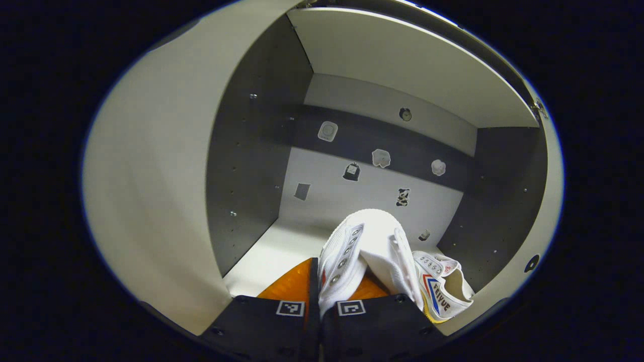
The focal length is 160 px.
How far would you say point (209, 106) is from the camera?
7.4 centimetres

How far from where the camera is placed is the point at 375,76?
25.3cm

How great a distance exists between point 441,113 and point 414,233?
0.364m

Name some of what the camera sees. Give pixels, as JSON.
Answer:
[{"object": "white shoe", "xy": [367, 242]}]

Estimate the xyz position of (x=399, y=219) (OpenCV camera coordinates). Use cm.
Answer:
(20.3, 10.5, 37.4)

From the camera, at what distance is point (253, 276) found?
0.197m

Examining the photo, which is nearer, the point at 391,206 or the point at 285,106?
the point at 285,106

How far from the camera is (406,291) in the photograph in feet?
0.219

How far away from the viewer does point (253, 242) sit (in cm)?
27.3

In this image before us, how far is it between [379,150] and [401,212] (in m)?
0.189

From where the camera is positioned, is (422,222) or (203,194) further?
(422,222)

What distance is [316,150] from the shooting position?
1.142 feet

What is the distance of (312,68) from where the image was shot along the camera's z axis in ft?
0.886

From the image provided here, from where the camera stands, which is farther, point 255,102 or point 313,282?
point 255,102

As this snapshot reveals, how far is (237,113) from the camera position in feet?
0.379

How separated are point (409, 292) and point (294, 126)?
35.1 cm

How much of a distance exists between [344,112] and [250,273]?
38.6 cm

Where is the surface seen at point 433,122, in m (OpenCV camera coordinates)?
(0.261, -0.164, 0.281)
